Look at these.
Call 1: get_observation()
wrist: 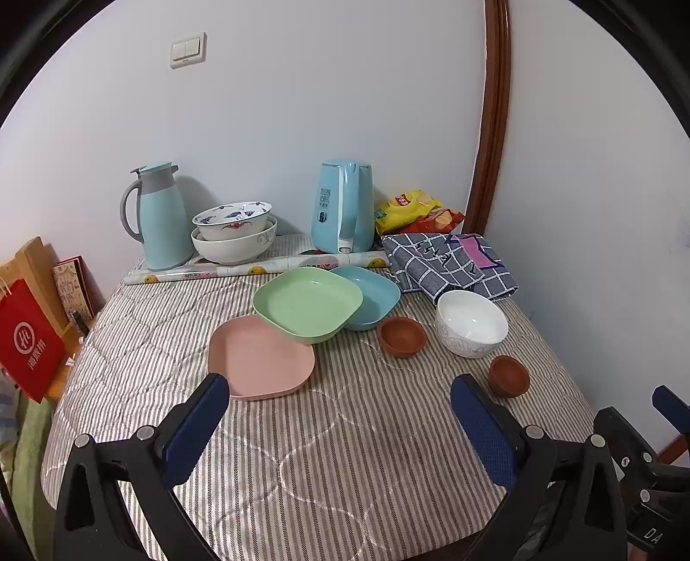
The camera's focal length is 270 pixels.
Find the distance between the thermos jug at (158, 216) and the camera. about 18 in
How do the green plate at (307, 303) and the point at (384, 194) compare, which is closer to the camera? the green plate at (307, 303)
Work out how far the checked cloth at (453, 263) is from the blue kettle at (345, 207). about 10 in
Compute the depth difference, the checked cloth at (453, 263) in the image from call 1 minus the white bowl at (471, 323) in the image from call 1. about 5 in
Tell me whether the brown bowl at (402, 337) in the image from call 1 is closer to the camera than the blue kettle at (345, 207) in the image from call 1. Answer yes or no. yes
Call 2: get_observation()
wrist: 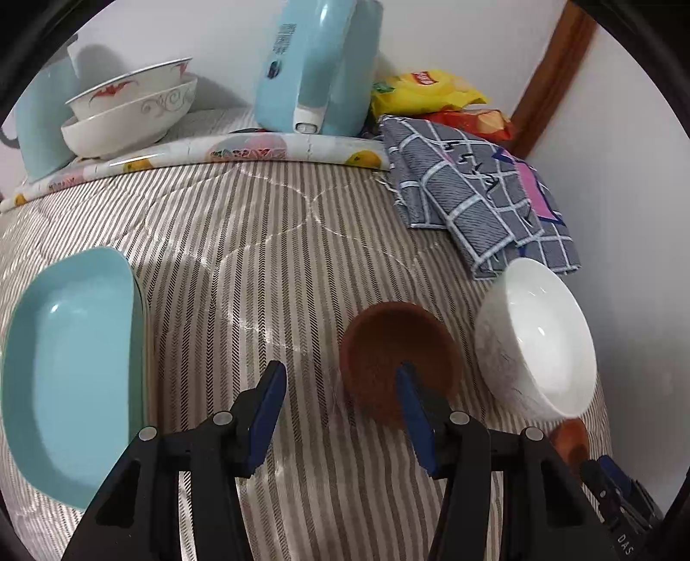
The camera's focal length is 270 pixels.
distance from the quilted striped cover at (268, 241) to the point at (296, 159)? about 4 in
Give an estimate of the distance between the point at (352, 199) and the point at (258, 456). about 9 in
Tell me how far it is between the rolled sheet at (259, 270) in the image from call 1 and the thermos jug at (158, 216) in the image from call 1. about 10 in
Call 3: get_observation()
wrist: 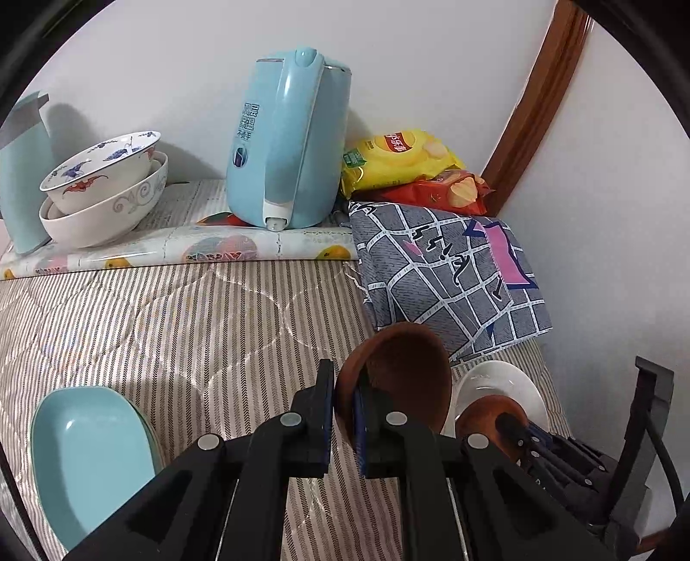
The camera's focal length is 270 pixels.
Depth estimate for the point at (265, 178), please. about 8 in
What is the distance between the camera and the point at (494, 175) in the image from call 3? about 18 in
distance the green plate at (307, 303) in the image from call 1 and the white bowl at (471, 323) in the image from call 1 about 11 in
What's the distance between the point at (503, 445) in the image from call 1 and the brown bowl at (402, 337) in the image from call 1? about 13 in
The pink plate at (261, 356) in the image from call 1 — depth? about 14 in
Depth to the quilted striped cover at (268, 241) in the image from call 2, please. about 7 in
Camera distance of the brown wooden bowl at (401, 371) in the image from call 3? about 5 in
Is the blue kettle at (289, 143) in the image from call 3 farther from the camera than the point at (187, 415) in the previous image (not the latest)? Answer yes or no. yes
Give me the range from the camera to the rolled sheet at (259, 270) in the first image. about 20 in
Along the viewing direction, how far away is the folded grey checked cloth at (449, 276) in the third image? about 11 in
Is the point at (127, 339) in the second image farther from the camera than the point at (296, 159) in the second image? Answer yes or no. no
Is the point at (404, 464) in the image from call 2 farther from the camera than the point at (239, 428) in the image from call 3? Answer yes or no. no
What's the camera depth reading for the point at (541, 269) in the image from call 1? about 21 in
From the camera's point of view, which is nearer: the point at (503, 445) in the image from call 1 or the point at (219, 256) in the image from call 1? the point at (503, 445) in the image from call 1
